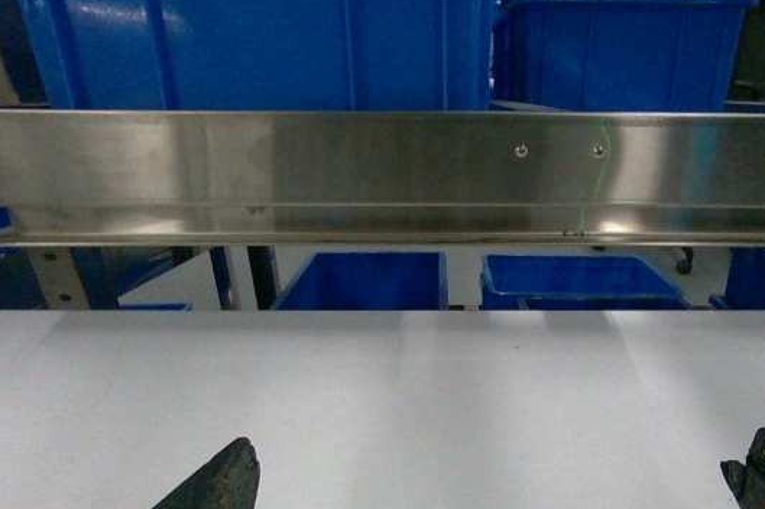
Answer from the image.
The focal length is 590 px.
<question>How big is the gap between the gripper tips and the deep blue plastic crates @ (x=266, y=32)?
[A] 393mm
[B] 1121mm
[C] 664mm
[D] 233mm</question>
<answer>A</answer>
